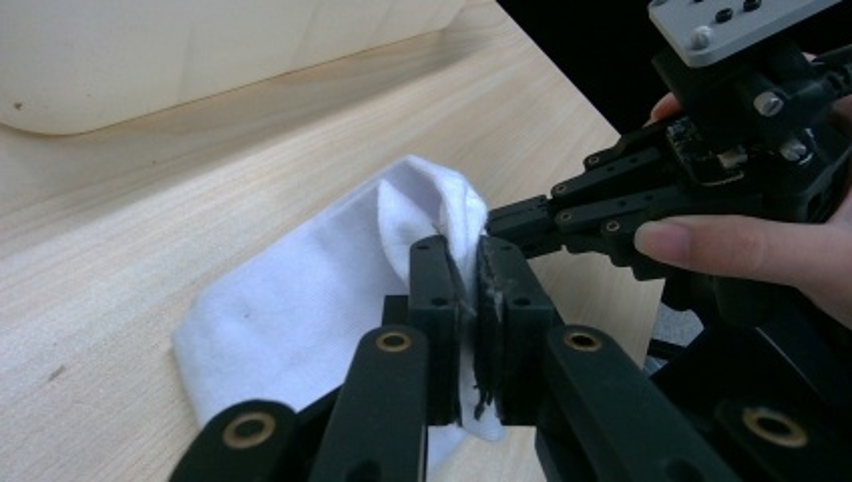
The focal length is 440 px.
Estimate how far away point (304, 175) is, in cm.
19.8
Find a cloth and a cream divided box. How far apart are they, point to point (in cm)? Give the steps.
Cloth: pixel (274, 326), depth ~ 14.9 cm
Cream divided box: pixel (107, 61), depth ~ 13.1 cm
Gap in the image plane ~ 9.5 cm
Depth gap = 14.9 - 13.1 = 1.8 cm
Distance = sqrt(gap in the image plane**2 + depth gap**2) = sqrt(9.5**2 + 1.8**2) = 9.7 cm
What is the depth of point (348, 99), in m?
0.237
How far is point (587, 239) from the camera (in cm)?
18.7
